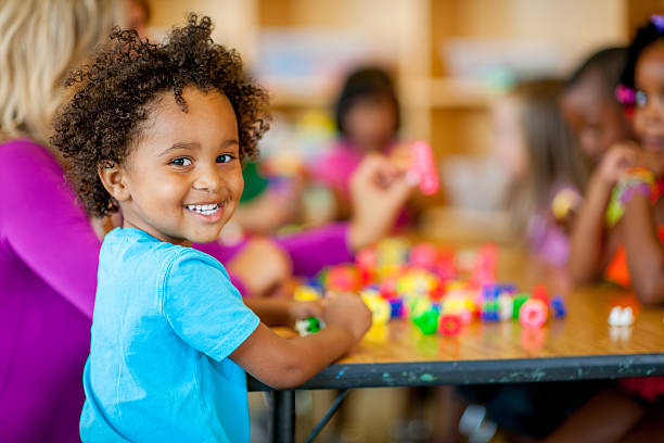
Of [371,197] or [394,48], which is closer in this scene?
[371,197]

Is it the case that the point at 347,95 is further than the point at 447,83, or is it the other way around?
the point at 447,83

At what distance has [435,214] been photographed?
336 cm

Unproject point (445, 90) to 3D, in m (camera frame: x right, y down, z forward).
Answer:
(0.56, -0.64, 3.55)

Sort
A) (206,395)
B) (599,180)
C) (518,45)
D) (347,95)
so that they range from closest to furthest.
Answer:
(206,395) < (599,180) < (347,95) < (518,45)

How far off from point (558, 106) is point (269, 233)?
1.01 m

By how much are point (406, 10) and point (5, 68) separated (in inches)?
105

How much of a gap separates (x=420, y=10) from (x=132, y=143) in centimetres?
282

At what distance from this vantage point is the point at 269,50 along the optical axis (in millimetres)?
3559

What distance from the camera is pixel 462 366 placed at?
0.94 meters

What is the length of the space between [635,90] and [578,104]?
11.0 inches

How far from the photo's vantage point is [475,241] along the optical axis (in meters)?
2.43

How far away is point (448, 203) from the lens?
3.55 m

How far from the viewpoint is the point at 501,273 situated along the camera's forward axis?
1.68 meters

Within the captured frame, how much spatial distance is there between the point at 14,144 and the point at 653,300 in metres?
1.08

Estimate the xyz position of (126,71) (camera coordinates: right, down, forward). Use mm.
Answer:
(-259, -189, 910)

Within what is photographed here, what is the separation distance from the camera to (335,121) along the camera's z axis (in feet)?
10.0

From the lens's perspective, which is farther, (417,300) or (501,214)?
(501,214)

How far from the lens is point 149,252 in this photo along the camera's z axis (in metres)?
0.88

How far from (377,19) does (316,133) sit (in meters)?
0.73

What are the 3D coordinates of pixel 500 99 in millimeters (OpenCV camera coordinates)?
(566, -410, 2430)

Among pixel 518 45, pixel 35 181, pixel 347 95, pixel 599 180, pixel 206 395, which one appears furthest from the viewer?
pixel 518 45

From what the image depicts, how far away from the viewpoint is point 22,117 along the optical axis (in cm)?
114
